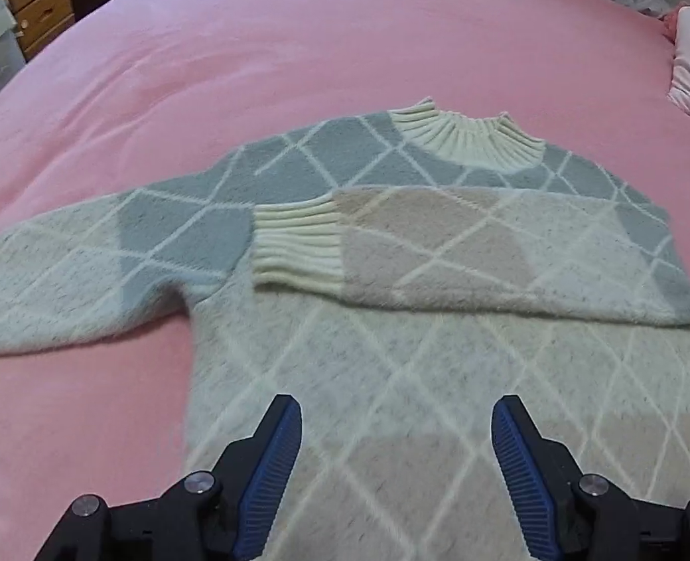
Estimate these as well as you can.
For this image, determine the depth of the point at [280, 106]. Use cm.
40.3 centimetres
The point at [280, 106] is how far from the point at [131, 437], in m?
0.342 metres
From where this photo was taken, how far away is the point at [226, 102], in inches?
16.0 inches
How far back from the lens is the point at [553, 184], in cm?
36.5 centimetres
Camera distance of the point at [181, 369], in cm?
24.1 centimetres
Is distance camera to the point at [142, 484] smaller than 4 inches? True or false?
False
